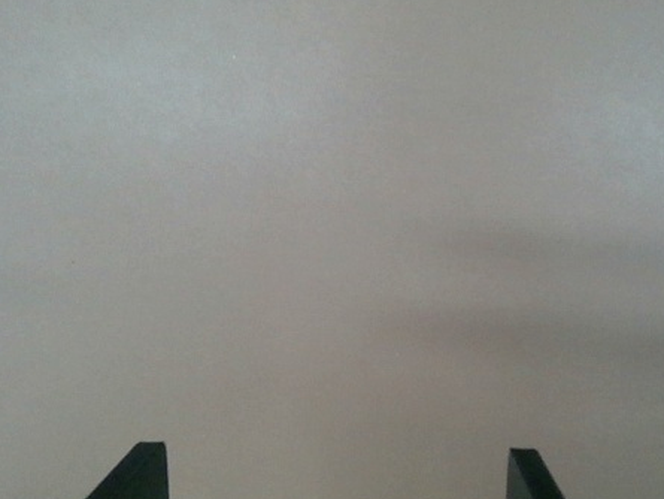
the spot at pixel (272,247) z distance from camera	61.4 cm.
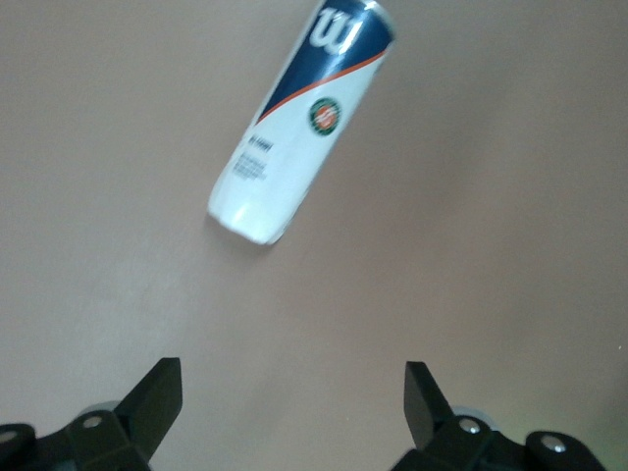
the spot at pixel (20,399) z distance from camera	37.4 cm.
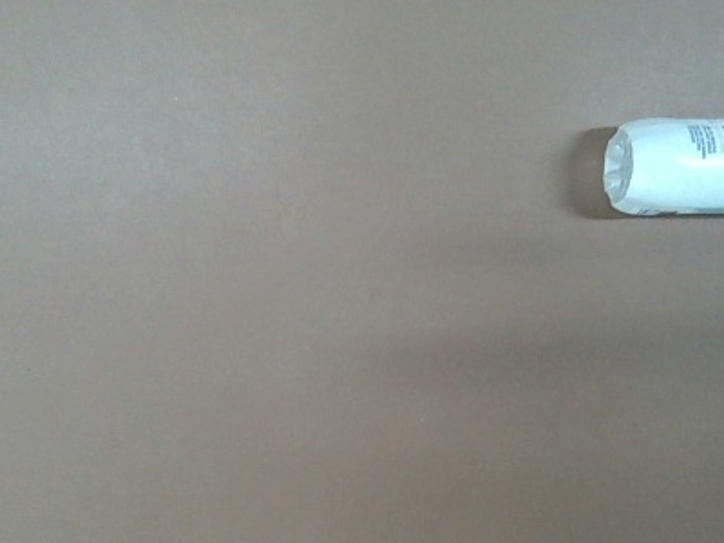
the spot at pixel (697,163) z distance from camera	54.4 cm.
